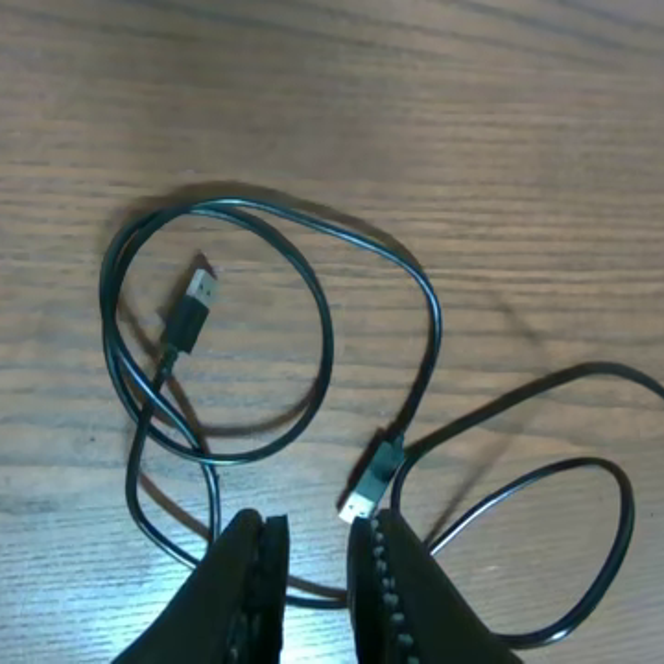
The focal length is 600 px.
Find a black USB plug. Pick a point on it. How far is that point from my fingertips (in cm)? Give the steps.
Where the fingertips would meet: pixel (313, 544), depth ≈ 9.5 cm
Black USB plug: pixel (190, 310), depth ≈ 24.4 cm
Ahead = object depth - fingertip depth = 24.4 - 9.5 = 14.9 cm
Right of the fingertips ≈ -5.1 cm
Down from the fingertips ≈ -4.3 cm
Distance = √(ahead² + right² + down²) = √(14.9² + (-5.1)² + (-4.3)²) = 16.3 cm
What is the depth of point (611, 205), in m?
0.30
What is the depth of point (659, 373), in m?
0.31
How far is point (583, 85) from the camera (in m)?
0.29
